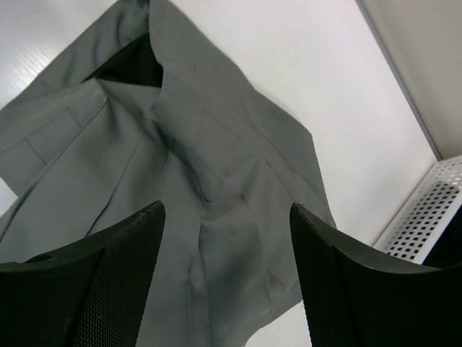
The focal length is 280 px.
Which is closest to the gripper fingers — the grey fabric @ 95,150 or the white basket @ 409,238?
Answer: grey fabric
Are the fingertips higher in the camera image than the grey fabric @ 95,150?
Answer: no
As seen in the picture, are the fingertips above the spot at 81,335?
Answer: yes
